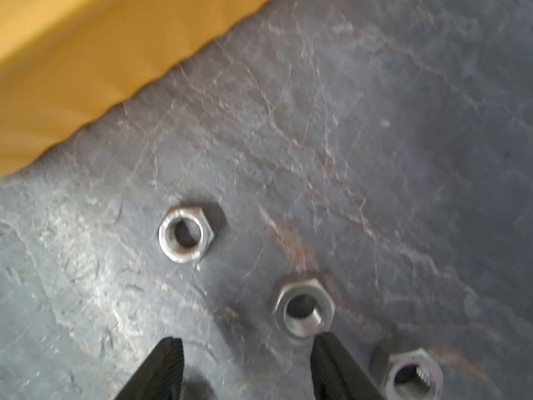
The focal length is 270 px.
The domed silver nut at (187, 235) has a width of 2.3 cm.
